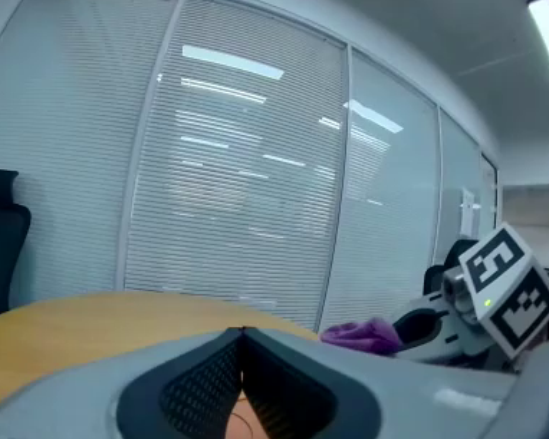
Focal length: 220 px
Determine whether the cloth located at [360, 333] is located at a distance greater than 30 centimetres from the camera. No.
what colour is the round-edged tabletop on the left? It's a light yellowish-brown wood colour.
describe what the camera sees An office-like room with blinds behind glass partitions, a table with a crumpled cloth near its edge, a device with black-and-white markers on the right, and dark gripper fingers at the bottom.
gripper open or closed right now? Looks closed, fingertips together
